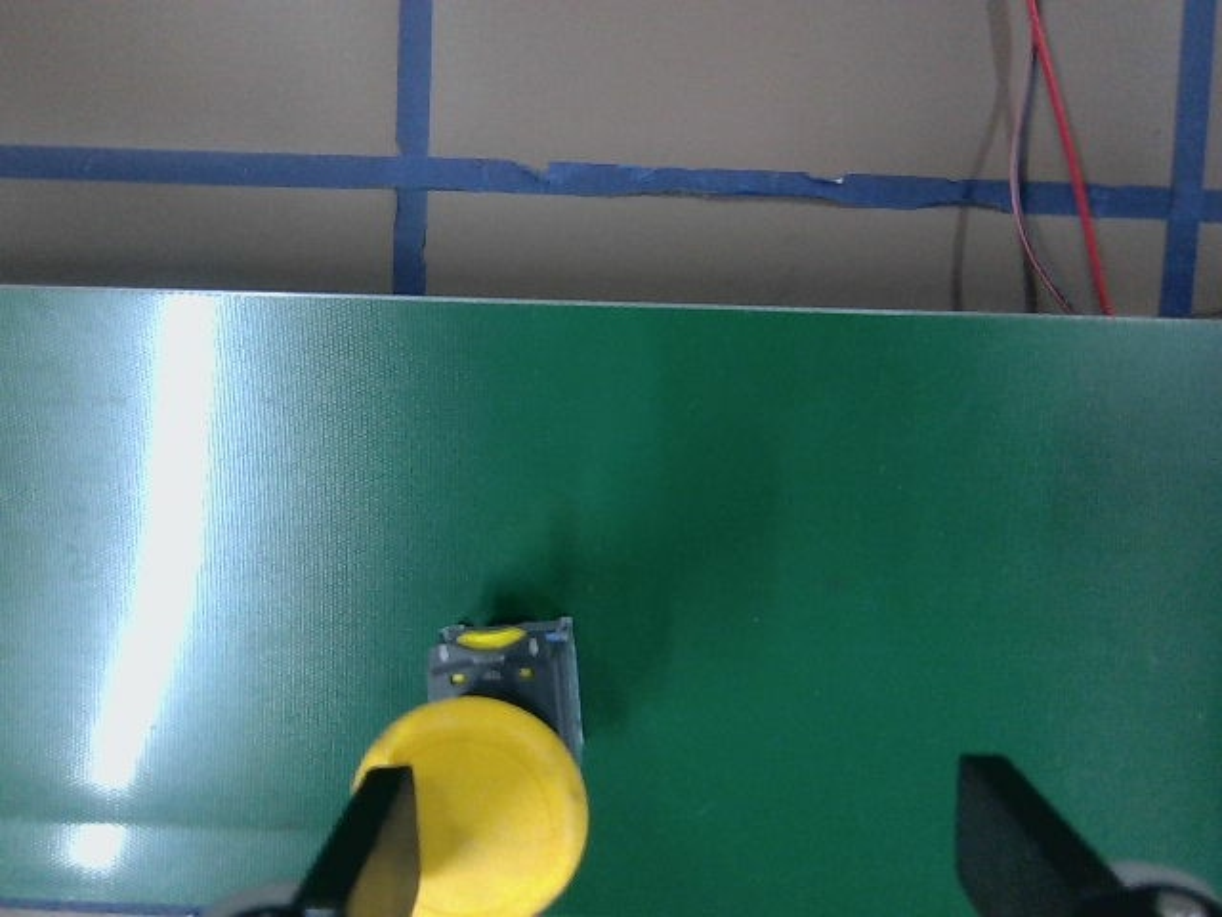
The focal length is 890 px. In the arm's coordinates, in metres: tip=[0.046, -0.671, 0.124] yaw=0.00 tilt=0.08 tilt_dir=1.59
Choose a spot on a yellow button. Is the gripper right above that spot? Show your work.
Yellow button: pixel (503, 810)
Going straight down, the gripper lands at: (665, 689)
Gap right in the image ≈ -0.033 m
Gap up in the image ≈ -0.008 m
Image right, in the arm's axes = (cos(yaw), sin(yaw)) = (cos(0.00), sin(0.00)) = (1.000, 0.000)
Image up, in the arm's axes = (-sin(yaw), cos(yaw)) = (0.000, 1.000)
Move = gap right × image right + gap up × image up = -0.033 × (1.000, 0.000) + (-0.008) × (0.000, 1.000) = (-0.033, -0.008) m
Target = tip + move = (0.046, -0.671) + (-0.033, -0.008) = (0.013, -0.679) m
Distance to move = √((-0.033)² + (-0.008)²) = 0.034 m
Lined up (within 0.02 m)? 0.034 ≥ 0.02, so no
